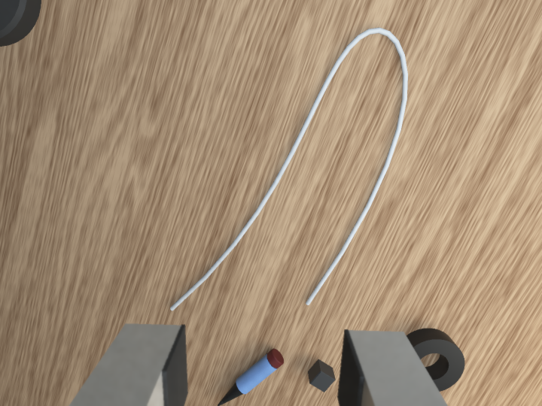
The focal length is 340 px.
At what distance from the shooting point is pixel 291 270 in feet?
1.127

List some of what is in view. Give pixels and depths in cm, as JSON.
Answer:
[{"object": "marker", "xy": [254, 375], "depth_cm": 35.3}, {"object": "block", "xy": [321, 375], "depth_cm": 35.0}]

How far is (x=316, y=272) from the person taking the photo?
0.344m

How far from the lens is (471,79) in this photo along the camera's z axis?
0.300 m

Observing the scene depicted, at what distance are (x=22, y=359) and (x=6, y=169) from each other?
0.689 ft

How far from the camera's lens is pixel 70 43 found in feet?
0.964

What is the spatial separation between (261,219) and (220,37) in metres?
0.168

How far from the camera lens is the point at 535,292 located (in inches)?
13.72

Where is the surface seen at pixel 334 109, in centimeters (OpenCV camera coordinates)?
(5.8, -8.5, 30.6)

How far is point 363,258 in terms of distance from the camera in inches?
13.40

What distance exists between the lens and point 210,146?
31.5cm

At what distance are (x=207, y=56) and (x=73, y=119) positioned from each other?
0.136 meters

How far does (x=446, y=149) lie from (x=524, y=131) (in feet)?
0.235

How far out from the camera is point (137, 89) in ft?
0.993

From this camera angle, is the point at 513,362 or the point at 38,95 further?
the point at 513,362

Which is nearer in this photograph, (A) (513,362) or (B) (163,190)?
(B) (163,190)

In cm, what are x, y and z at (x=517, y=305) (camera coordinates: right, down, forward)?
(25.7, 10.7, 35.2)
